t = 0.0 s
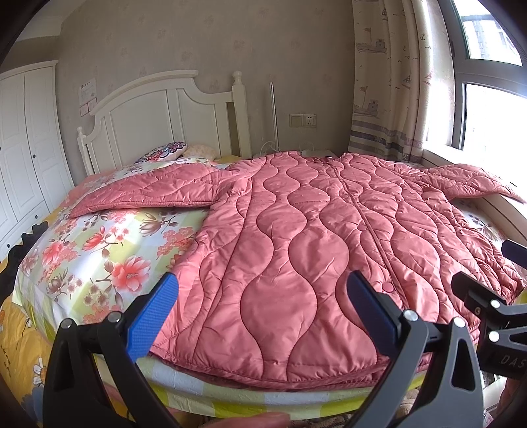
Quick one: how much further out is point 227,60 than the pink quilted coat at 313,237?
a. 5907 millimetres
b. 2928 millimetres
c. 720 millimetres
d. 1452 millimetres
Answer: c
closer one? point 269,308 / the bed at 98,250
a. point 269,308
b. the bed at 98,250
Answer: a
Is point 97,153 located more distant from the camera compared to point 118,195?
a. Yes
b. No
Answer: a
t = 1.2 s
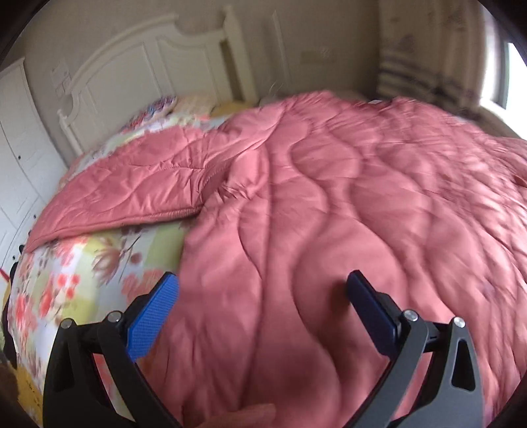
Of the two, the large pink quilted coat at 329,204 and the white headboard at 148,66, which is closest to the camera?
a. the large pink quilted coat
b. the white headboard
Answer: a
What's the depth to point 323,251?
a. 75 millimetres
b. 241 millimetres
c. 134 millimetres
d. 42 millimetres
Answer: c
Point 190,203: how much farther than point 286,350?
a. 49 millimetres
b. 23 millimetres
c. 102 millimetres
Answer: c
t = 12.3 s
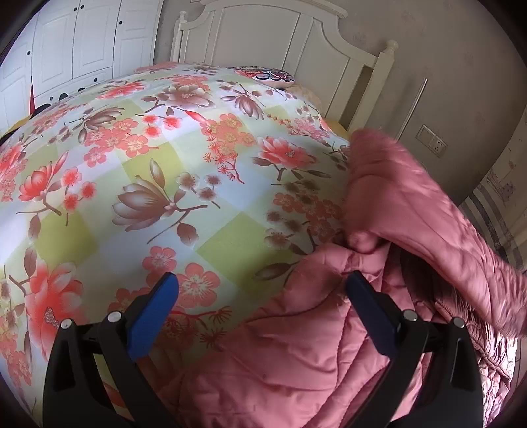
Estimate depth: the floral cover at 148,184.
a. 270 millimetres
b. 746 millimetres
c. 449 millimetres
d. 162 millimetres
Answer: d
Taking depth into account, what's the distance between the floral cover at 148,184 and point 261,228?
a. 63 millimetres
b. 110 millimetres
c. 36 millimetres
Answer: b
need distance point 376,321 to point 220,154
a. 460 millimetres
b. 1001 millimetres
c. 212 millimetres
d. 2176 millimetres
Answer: c
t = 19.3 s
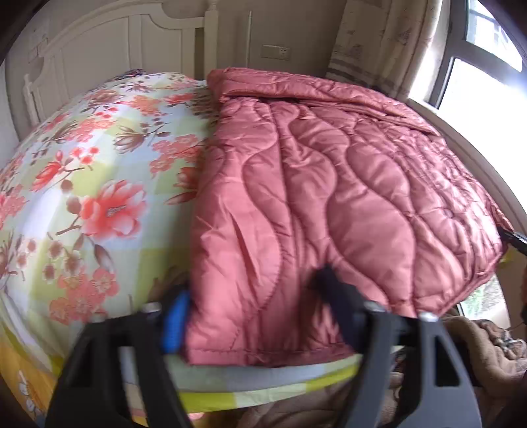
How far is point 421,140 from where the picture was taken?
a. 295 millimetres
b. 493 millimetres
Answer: a
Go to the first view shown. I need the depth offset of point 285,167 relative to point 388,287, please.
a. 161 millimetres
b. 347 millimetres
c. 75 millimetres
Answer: b
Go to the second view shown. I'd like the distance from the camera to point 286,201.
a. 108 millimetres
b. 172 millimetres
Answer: b
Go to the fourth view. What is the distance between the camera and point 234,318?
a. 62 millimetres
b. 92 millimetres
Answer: b
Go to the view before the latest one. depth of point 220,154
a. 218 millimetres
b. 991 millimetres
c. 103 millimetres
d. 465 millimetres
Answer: a
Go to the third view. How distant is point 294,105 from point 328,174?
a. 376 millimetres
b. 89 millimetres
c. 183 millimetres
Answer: c
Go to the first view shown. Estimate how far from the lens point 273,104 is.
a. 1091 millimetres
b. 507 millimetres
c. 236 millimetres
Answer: a
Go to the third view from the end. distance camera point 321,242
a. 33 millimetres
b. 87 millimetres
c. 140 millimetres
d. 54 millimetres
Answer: c
